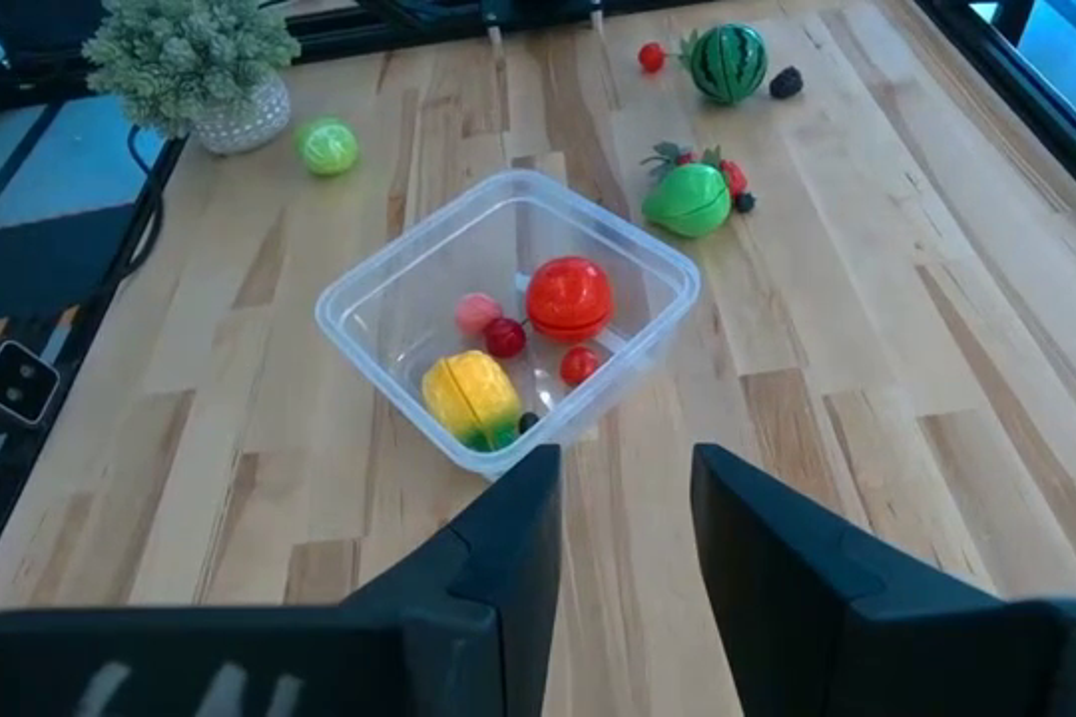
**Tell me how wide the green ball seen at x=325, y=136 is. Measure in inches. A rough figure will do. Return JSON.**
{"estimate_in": 2}

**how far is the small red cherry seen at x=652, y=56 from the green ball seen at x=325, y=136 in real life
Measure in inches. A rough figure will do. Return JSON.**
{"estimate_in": 12}

